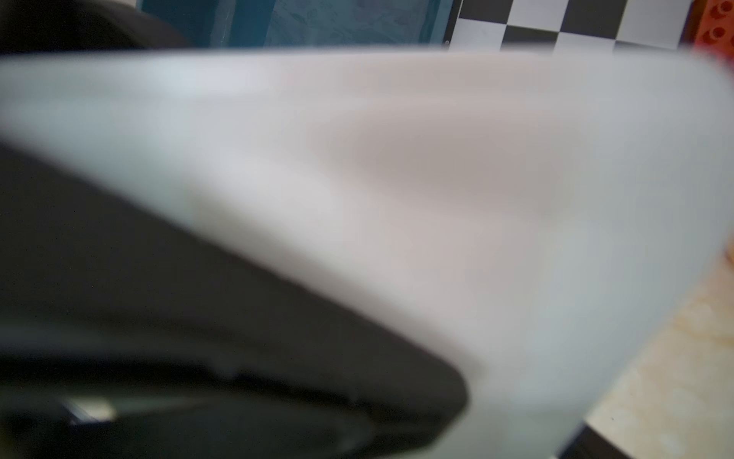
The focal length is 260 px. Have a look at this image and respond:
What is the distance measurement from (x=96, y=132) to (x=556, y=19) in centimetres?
26.1

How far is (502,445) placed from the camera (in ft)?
0.212

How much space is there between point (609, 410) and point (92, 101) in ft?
1.092

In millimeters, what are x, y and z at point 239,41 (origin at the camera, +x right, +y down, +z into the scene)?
(-125, -175, 269)

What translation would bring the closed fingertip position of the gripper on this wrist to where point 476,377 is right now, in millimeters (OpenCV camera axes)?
(25, -19, -40)

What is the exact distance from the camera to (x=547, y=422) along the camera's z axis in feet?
0.213

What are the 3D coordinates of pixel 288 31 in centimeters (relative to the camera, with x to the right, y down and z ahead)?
(-7.1, -17.7, 25.8)

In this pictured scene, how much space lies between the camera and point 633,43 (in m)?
0.173

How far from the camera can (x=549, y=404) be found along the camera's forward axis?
68mm

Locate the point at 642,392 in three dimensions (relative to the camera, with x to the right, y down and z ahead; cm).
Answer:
(22.5, 12.7, 20.3)

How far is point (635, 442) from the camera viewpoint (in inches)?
8.03

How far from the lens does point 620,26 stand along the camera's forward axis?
17.4 cm

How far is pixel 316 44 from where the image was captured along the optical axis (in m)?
0.254

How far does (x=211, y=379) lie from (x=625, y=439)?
322 mm

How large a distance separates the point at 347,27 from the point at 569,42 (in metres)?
0.182

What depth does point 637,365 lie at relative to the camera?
20.4cm

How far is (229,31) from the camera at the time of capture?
10.59 inches

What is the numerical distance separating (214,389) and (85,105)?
0.037 meters

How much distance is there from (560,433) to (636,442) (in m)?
0.251
